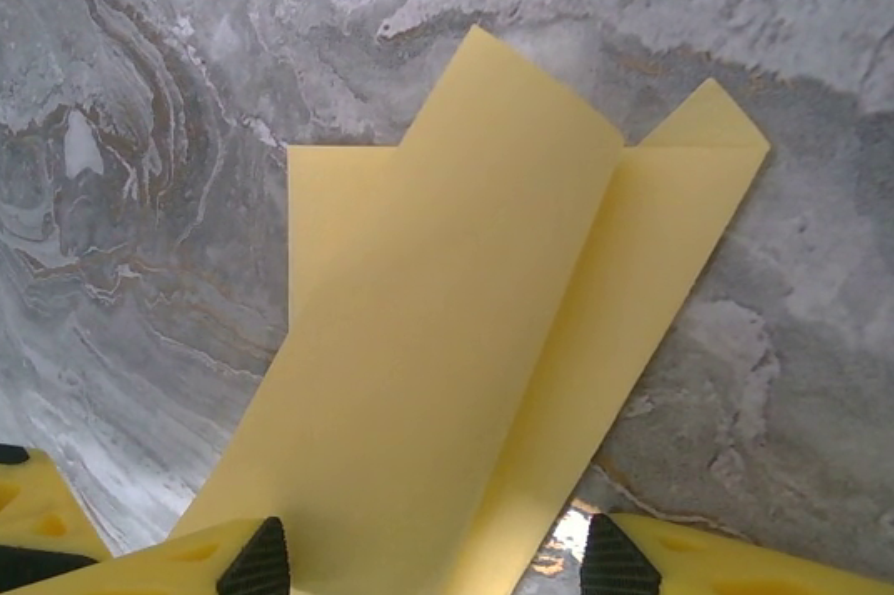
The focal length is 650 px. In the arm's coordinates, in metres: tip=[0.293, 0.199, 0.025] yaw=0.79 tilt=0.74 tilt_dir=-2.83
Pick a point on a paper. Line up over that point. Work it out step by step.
Paper: pixel (369, 439)
Where the gripper would land: (454, 536)
Offset right in the image ≈ -0.011 m
Offset up in the image ≈ 0.015 m
Image right, in the arm's axes = (cos(yaw), sin(yaw)) = (cos(0.79), sin(0.79)) = (0.704, 0.710)
Image up, in the arm's axes = (-sin(yaw), cos(yaw)) = (-0.710, 0.704)
Move = offset right × image right + offset up × image up = -0.011 × (0.704, 0.710) + 0.015 × (-0.710, 0.704) = (-0.018, 0.003) m
New position = tip + move = (0.293, 0.199) + (-0.018, 0.003) = (0.275, 0.202) m
Distance to move = √((-0.018)² + 0.003²) = 0.018 m
Lined up before moving (within 0.02 m)? 0.018 < 0.02, so yes
